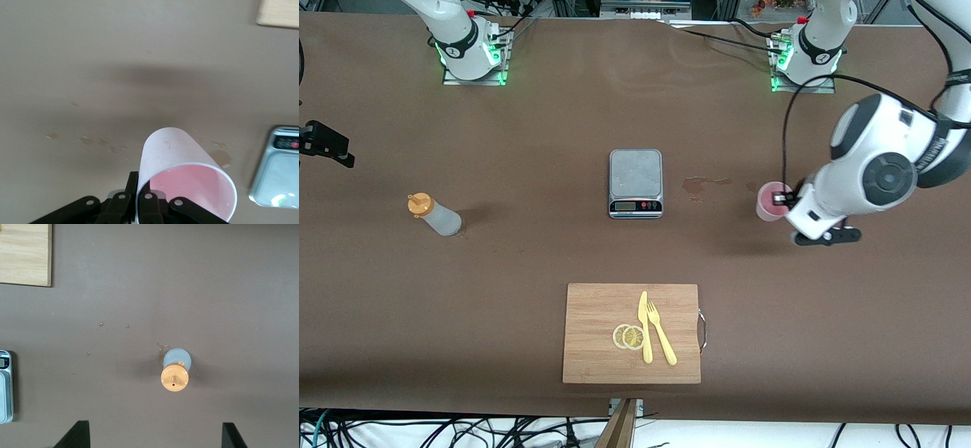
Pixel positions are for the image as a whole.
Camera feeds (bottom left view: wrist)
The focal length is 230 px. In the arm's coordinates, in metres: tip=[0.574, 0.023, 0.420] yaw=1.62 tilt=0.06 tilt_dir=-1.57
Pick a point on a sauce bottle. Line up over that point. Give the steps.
Sauce bottle: at (176, 371)
Going straight down, the gripper lands at: (176, 352)
Offset right in the image ≈ 0.003 m
Offset up in the image ≈ -0.019 m
Image right, in the arm's axes = (cos(yaw), sin(yaw)) = (cos(1.62), sin(1.62)) = (-0.049, 0.999)
Image up, in the arm's axes = (-sin(yaw), cos(yaw)) = (-0.999, -0.049)
Move = offset right * image right + offset up * image up = 0.003 * (-0.049, 0.999) + (-0.019) * (-0.999, -0.049) = (0.019, 0.004) m
Target = tip + move = (0.574, 0.023) + (0.019, 0.004) = (0.593, 0.027) m
Length of the move = sqrt(0.019^2 + 0.004^2) = 0.019 m
Lined up already (within 0.02 m)? 0.019 < 0.02, so yes
